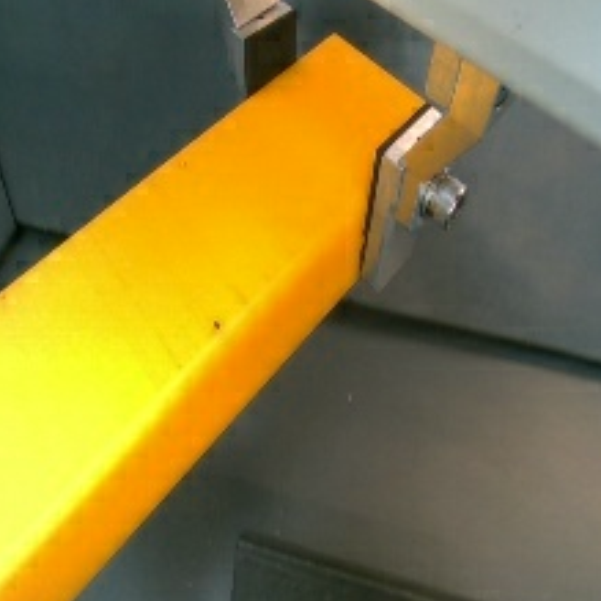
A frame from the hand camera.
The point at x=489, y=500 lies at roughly 223 millimetres from the camera.
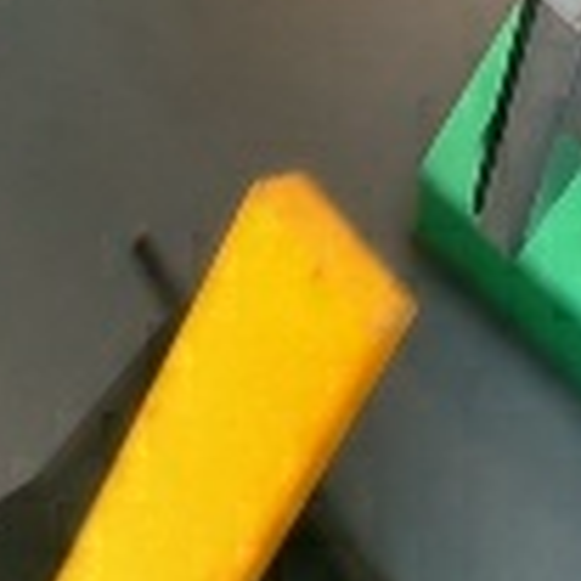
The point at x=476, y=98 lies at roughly 328 millimetres from the camera.
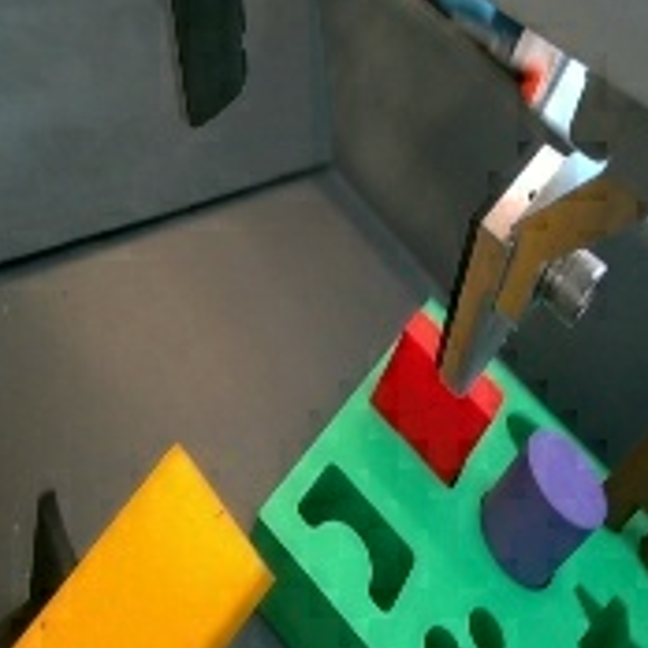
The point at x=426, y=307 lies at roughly 410 millimetres from the camera.
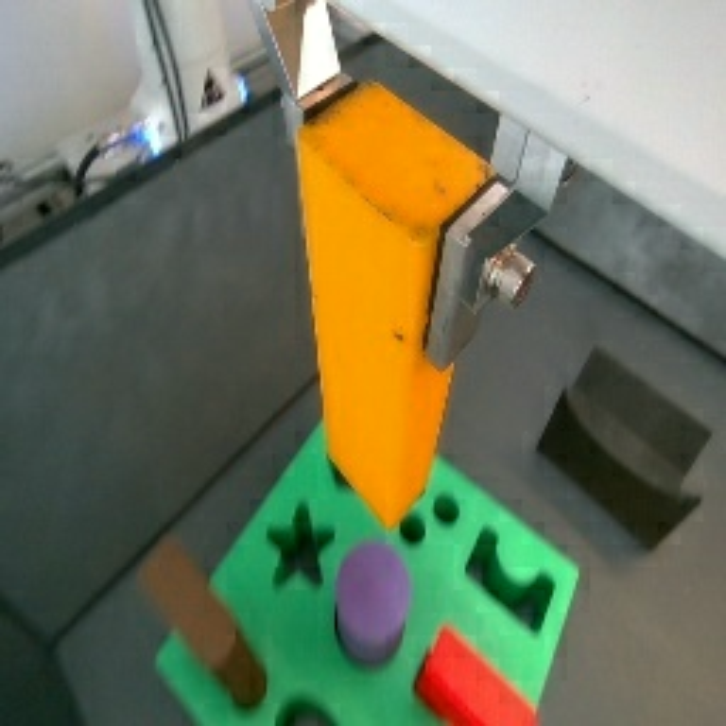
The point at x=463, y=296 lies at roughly 110 millimetres from the camera.
